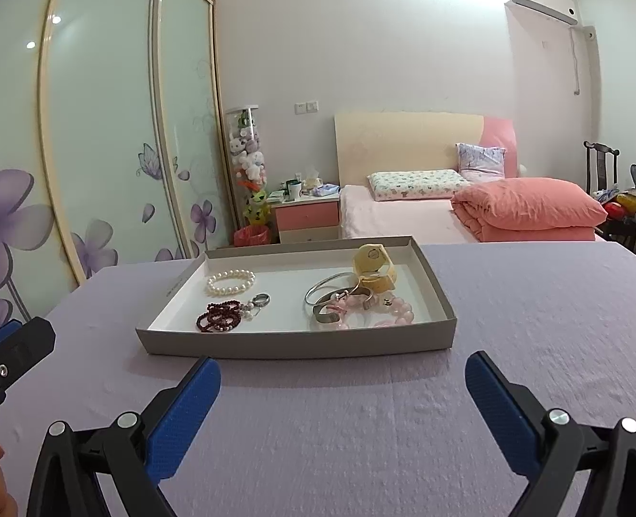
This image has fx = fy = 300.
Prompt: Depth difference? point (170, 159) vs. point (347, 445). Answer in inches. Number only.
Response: 48.5

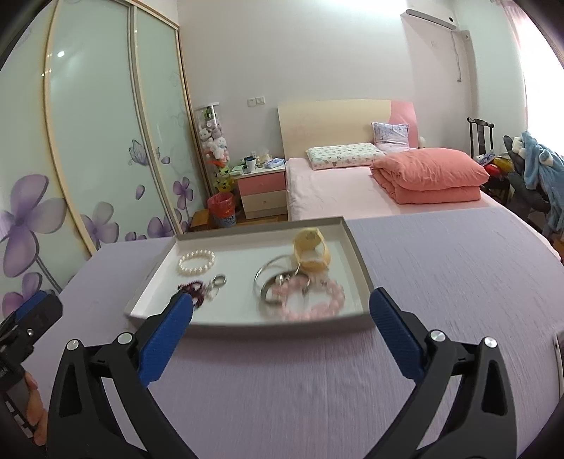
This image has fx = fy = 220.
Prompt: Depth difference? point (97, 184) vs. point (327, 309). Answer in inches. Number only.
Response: 22.4

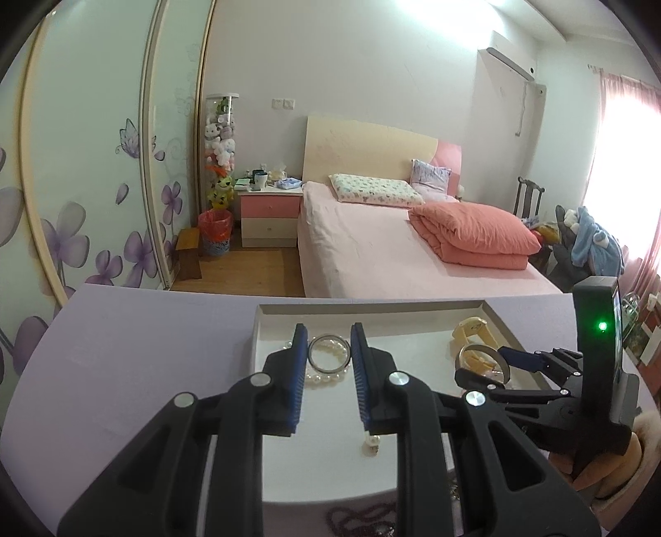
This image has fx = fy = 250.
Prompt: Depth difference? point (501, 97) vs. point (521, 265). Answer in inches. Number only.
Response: 23.7

